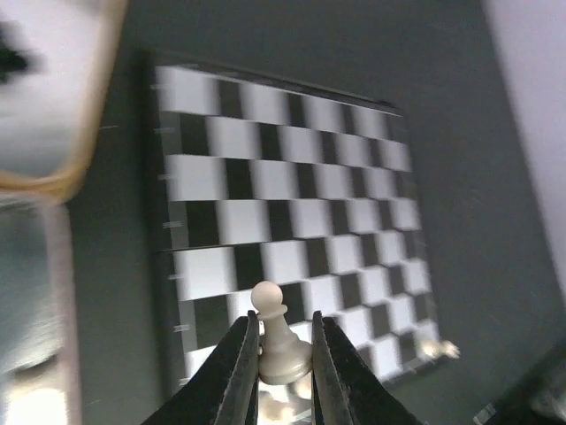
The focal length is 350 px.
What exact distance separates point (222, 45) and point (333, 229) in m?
0.180

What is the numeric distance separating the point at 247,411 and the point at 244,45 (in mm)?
294

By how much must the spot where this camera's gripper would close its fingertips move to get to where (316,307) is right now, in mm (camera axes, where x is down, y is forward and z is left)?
(40, 176, -24)

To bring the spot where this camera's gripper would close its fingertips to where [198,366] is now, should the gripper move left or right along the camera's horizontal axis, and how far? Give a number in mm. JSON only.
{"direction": "left", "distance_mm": 54}

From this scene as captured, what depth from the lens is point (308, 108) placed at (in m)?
0.308

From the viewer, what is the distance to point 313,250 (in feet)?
0.923

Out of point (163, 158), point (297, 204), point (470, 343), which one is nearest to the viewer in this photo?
point (163, 158)

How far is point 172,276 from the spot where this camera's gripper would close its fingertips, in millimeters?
141

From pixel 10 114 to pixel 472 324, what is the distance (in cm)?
48.7

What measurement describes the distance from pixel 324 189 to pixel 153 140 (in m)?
0.144

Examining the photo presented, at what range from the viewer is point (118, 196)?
220 millimetres

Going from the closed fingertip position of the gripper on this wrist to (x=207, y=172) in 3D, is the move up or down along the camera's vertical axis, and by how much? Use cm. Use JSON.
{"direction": "up", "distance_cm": 6.3}

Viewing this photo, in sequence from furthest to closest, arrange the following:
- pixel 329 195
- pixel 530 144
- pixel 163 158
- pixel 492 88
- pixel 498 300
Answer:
pixel 530 144 > pixel 492 88 > pixel 498 300 > pixel 329 195 > pixel 163 158

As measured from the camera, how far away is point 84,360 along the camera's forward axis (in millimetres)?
194

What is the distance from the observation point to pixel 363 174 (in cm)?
33.2

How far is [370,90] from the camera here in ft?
1.276

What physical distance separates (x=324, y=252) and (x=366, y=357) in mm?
97

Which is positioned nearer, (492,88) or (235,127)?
(235,127)

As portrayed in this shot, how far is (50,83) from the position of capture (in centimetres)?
20.9

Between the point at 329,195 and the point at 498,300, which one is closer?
the point at 329,195

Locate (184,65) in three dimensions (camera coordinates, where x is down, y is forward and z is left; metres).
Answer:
(-0.106, 0.246, 0.072)

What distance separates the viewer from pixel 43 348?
0.183 metres

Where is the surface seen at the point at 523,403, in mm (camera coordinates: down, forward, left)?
(248, 451, -315)

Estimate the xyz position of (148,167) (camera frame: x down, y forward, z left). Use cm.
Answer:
(-3.1, 22.7, 8.9)

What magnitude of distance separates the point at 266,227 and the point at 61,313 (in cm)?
13.8

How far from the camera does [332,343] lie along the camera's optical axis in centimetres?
7.3

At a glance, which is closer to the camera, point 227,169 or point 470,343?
point 227,169
